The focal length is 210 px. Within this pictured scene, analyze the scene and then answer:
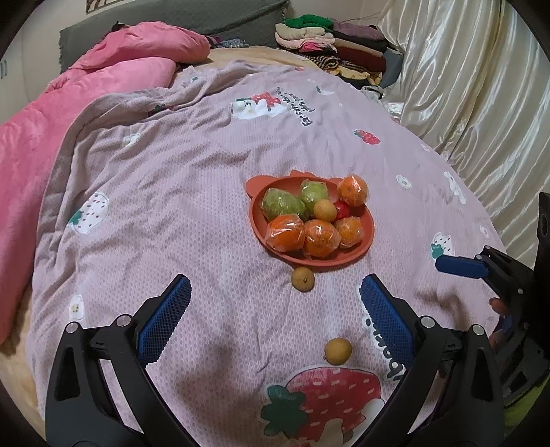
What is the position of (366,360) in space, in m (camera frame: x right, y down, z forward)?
(0.091, 0.139, 0.162)

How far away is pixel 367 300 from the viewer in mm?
100

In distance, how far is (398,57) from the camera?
3.869 ft

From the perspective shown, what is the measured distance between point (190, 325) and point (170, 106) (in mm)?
412

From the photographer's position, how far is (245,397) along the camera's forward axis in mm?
129

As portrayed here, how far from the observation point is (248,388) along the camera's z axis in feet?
0.442

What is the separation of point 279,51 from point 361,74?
0.683 metres

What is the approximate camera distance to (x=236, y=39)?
128.3 cm

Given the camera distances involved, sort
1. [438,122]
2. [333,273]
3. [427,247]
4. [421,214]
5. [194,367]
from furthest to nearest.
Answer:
[438,122], [421,214], [427,247], [333,273], [194,367]

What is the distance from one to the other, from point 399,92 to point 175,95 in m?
1.640

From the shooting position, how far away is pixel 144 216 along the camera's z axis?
0.215 m

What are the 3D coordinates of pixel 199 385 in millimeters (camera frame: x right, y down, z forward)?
(-61, 134, 124)

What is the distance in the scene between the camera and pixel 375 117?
0.517 metres

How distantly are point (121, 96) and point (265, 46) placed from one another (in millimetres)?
1762

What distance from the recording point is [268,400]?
133mm

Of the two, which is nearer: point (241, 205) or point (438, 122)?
point (241, 205)

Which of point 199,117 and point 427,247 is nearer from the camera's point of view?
point 427,247

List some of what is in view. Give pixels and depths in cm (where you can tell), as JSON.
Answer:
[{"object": "red fruit", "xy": [342, 209], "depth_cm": 25.5}, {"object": "pink strawberry-print blanket", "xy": [172, 192], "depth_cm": 23.8}, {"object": "small tan fruit", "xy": [325, 210], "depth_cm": 22.9}, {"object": "orange bear-shaped plate", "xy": [257, 223], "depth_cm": 23.2}, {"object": "cream curtain", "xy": [464, 86]}, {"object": "pink duvet", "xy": [113, 68]}]
